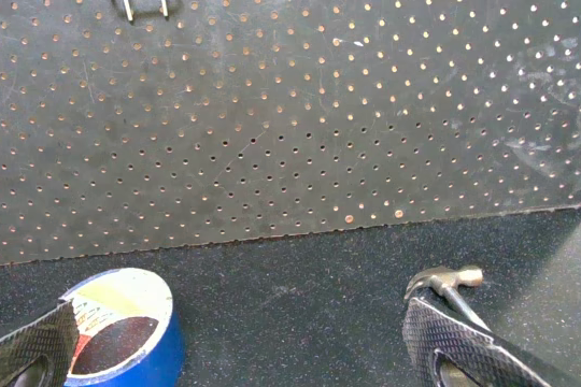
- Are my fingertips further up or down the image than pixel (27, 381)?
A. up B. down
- A
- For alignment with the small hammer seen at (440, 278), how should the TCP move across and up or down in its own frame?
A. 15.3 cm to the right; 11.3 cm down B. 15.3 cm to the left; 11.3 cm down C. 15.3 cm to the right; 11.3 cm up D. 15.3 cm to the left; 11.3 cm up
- A
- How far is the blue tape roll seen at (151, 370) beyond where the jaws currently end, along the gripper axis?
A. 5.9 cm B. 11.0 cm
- A
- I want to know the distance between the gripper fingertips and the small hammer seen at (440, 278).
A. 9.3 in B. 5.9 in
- A
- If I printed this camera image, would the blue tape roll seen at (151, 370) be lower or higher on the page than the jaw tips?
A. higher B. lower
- B
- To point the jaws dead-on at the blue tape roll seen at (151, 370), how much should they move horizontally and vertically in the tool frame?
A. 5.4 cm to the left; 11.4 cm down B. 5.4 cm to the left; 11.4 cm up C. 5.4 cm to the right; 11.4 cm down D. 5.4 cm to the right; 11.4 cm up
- A
